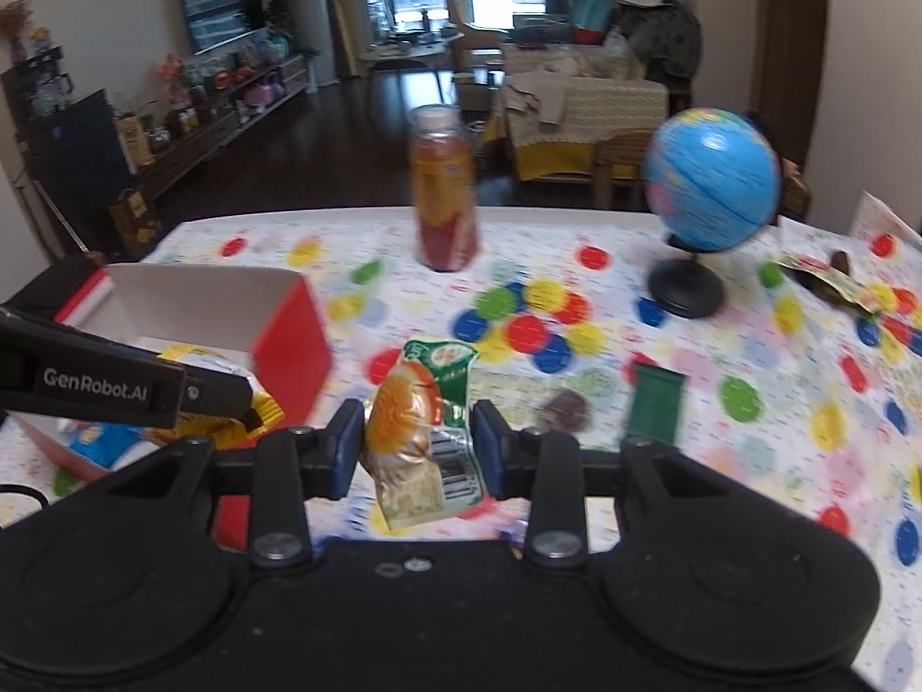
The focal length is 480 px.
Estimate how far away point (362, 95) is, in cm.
399.0
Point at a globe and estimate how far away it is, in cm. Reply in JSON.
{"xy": [710, 168], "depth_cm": 34.2}
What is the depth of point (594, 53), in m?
2.070
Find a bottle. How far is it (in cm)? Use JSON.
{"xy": [438, 154], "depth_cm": 47.2}
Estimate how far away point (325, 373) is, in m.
0.433
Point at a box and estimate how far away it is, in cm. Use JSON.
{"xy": [167, 303], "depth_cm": 46.9}
